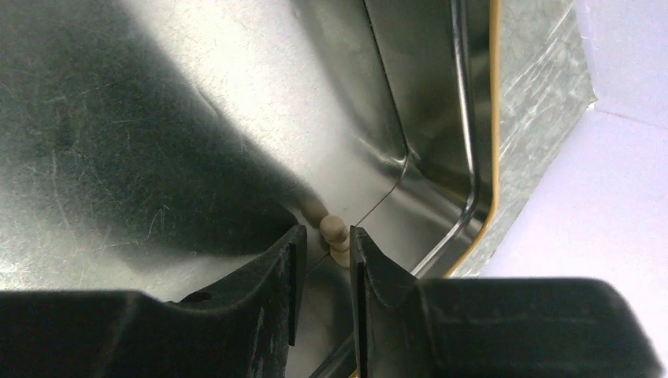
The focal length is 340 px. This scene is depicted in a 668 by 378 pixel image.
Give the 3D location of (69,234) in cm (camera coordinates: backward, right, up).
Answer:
(-9.4, -7.5, -1.3)

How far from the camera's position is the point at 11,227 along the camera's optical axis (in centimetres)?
8.5

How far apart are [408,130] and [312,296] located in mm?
88

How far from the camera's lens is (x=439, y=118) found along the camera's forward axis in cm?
12.8

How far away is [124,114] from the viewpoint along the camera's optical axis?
0.293ft

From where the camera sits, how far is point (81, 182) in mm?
90

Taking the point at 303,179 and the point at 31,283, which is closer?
the point at 31,283

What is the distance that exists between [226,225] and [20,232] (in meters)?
0.06

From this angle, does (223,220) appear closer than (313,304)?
Yes

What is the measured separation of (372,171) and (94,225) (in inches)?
4.42

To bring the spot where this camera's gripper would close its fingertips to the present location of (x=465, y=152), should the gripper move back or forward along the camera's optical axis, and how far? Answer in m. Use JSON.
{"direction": "back", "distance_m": 0.019}

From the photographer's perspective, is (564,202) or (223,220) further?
(564,202)

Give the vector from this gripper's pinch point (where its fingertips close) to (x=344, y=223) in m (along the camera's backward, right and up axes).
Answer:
(-0.016, 0.008, 0.001)

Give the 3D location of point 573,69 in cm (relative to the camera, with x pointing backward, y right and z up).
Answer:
(-27.6, 19.0, 9.6)

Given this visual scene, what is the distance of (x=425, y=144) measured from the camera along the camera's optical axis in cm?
15.3

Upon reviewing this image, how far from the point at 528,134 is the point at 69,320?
31.3 centimetres

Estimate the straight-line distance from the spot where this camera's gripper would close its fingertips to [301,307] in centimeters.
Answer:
3.6

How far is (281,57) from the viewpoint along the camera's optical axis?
11.0cm

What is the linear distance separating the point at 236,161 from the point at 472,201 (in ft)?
0.32

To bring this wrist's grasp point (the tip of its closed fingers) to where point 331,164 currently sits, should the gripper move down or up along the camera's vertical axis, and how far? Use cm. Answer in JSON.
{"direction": "up", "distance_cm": 2.9}

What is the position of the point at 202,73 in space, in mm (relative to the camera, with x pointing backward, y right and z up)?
(-97, -39, 32)

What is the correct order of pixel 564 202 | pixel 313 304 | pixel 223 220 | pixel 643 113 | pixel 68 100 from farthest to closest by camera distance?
pixel 564 202
pixel 643 113
pixel 313 304
pixel 223 220
pixel 68 100

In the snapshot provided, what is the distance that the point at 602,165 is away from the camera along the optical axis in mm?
377

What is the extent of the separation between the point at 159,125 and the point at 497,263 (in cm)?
40.9

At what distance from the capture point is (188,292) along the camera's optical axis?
0.427 ft

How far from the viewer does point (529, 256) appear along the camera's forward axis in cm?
40.7

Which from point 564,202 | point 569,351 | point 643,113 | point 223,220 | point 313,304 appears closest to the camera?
point 569,351
